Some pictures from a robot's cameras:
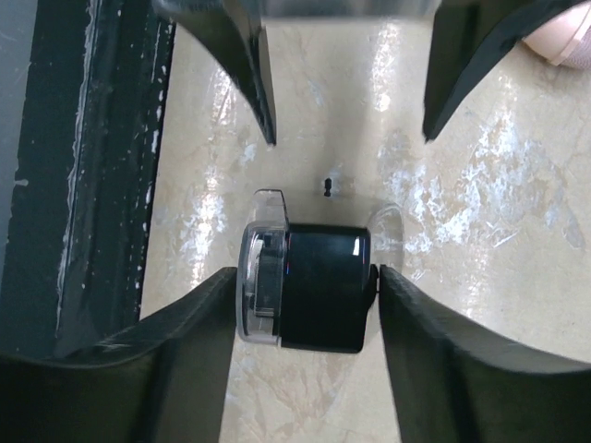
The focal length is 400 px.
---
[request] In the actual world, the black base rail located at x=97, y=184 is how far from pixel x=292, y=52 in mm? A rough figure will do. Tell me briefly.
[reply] It's about 188 millimeters.
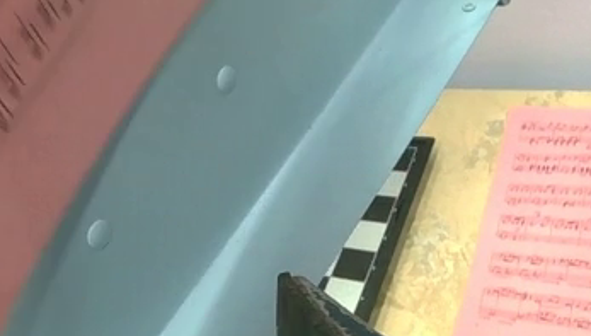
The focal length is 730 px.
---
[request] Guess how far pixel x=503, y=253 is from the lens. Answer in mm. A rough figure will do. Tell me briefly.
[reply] It's roughly 731 millimeters from the lens.
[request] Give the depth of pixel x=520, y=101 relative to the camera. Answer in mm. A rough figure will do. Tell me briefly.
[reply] 860 millimeters or so.
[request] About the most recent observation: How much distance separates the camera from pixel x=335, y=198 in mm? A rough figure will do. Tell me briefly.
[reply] Approximately 251 millimeters.
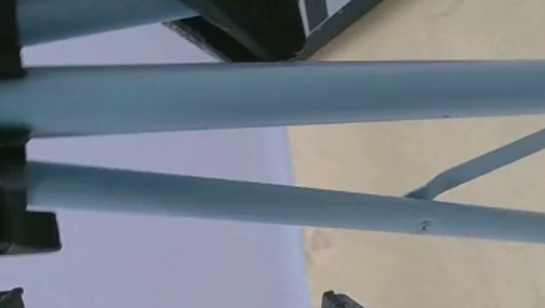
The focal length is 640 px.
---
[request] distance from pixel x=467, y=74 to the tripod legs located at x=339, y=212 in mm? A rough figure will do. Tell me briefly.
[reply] It comes to 72 millimeters.
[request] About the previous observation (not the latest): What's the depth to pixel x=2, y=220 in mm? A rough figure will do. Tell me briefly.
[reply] It's about 170 millimeters away.
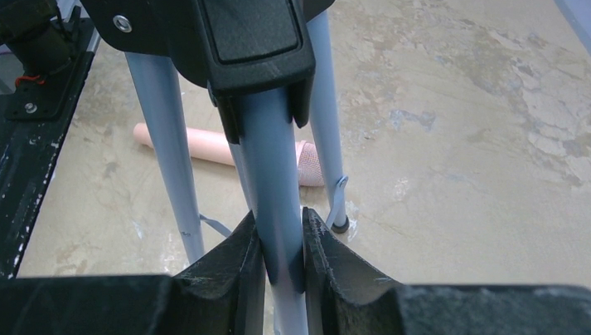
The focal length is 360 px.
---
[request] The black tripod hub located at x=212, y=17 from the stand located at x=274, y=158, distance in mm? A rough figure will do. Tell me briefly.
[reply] It's about 35 millimeters.
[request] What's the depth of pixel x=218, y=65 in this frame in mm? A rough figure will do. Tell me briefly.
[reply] Maybe 72 millimeters.
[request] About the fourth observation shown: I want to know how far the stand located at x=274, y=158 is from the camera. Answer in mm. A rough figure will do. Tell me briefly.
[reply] 90 millimeters.
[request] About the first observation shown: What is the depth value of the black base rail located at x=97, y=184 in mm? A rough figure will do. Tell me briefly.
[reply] It's about 327 millimeters away.
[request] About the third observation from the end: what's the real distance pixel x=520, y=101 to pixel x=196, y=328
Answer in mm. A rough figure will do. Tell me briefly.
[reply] Straight line: 701 millimeters.
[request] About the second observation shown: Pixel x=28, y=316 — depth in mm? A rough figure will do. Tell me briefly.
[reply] 183 millimeters, roughly.
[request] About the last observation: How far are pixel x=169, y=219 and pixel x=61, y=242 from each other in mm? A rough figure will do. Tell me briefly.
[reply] It's about 116 millimeters.
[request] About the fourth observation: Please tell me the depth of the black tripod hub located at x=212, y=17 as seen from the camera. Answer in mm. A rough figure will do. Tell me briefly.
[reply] Depth: 74 millimeters.
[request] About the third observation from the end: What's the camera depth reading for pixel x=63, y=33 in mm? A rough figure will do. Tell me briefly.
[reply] Approximately 175 millimeters.
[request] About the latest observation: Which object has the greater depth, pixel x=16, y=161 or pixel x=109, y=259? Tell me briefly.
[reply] Looks like pixel x=16, y=161.
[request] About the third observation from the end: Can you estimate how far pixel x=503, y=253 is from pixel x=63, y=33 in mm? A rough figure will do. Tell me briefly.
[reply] 619 millimeters
